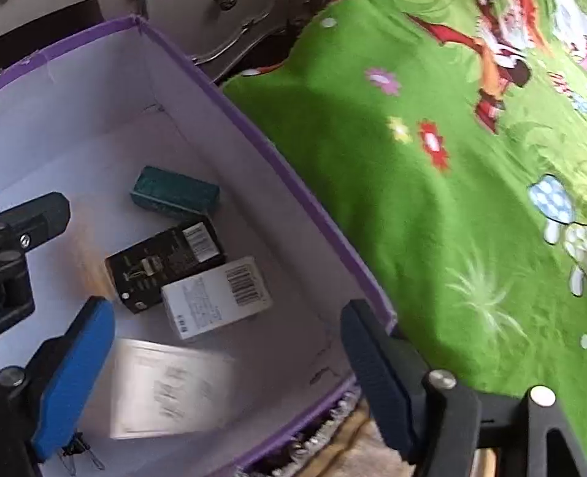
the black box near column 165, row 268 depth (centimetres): 25
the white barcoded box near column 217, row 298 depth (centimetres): 25
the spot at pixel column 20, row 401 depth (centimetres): 6
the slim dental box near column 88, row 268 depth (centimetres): 27
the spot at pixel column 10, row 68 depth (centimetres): 21
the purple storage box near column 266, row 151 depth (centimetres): 21
